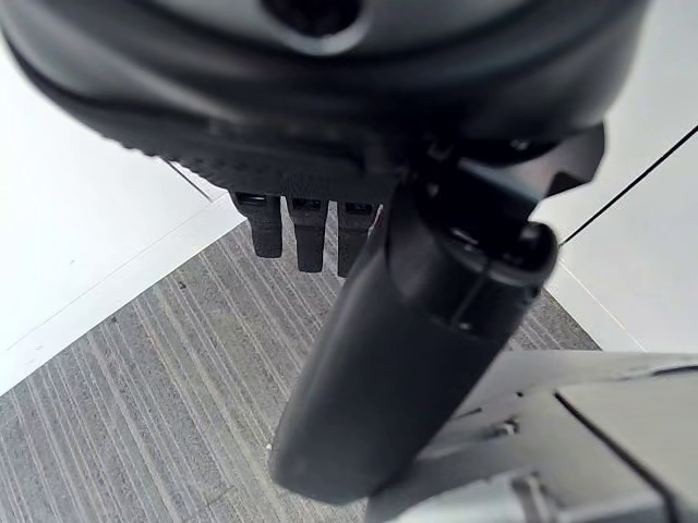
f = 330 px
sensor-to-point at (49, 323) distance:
550 mm
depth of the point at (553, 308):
547 mm
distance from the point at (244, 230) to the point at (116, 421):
382 mm
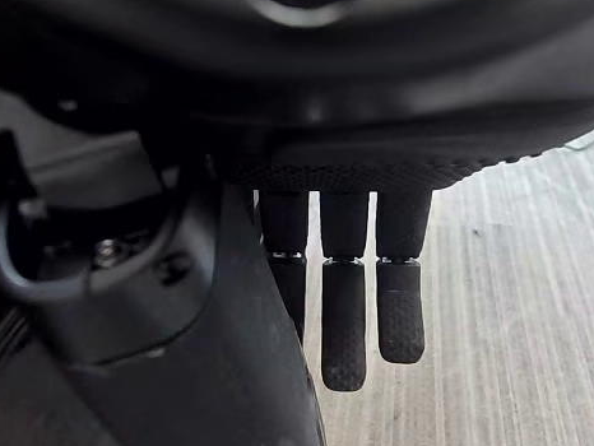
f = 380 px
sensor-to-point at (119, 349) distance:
55 mm
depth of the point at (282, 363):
80 mm
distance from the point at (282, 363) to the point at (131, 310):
39 mm
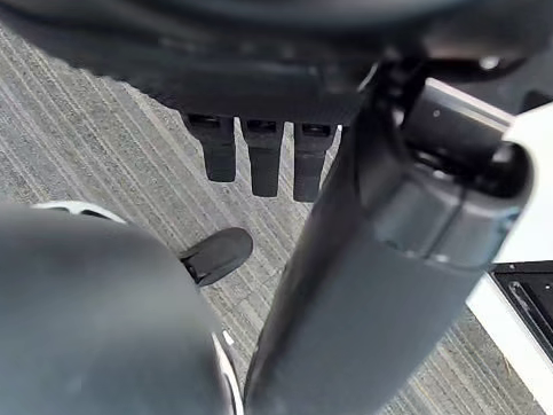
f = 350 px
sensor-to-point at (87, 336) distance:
98 mm
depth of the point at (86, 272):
111 mm
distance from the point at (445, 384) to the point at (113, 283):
721 mm
